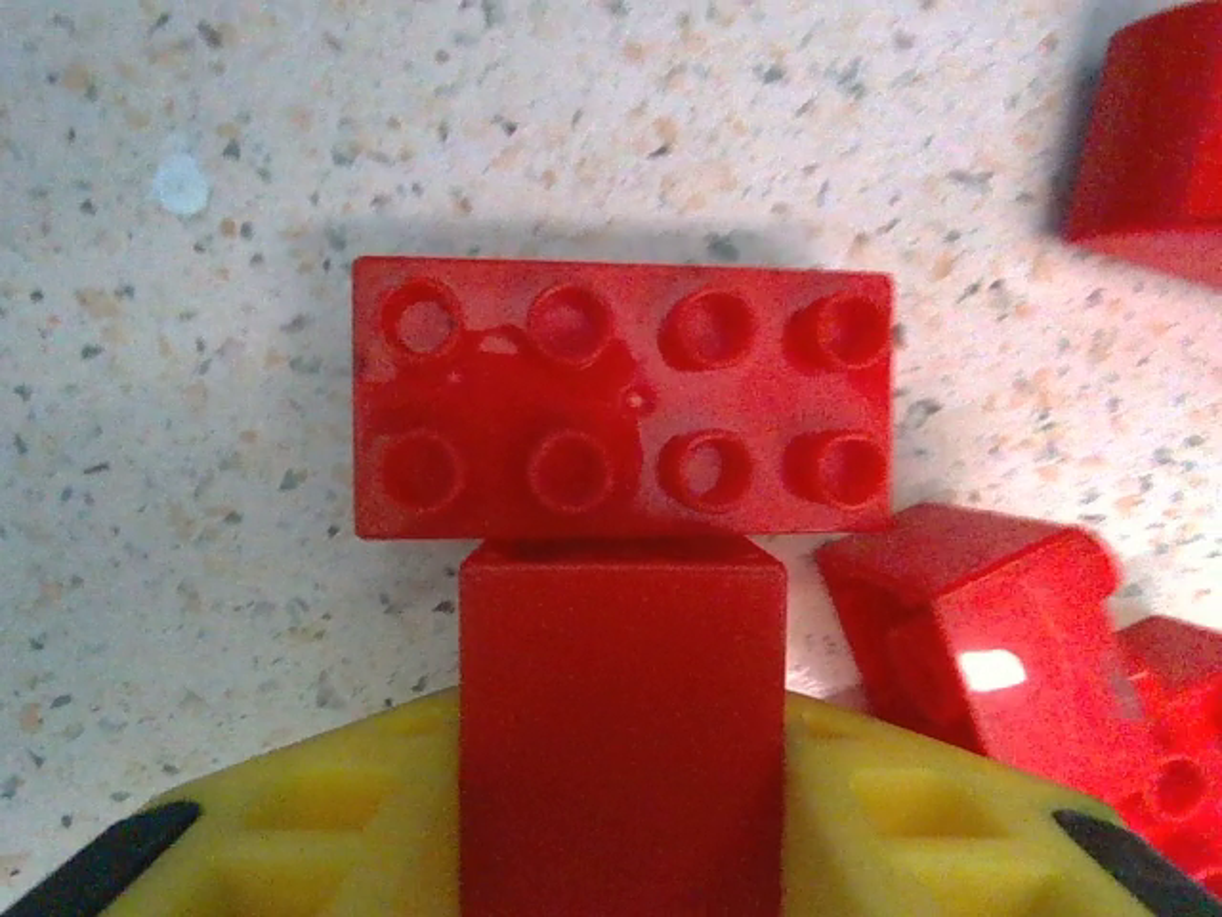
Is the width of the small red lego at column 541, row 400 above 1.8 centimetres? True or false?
true
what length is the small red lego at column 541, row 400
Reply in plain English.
The estimated length of the small red lego at column 541, row 400 is 6.2 centimetres.
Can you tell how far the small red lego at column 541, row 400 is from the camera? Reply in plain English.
The small red lego at column 541, row 400 lies at roughly 8.4 centimetres from the camera.
